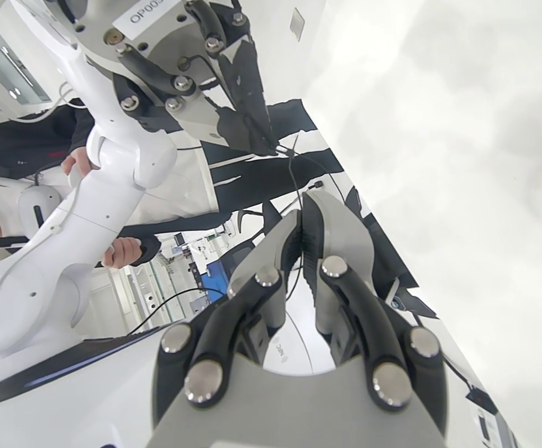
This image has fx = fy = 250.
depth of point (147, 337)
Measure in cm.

41.4

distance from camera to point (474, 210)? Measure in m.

0.279

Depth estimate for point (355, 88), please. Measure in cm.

37.4

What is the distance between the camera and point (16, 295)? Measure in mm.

372

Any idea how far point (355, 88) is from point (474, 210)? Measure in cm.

25.5

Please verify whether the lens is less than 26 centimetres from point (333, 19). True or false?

false

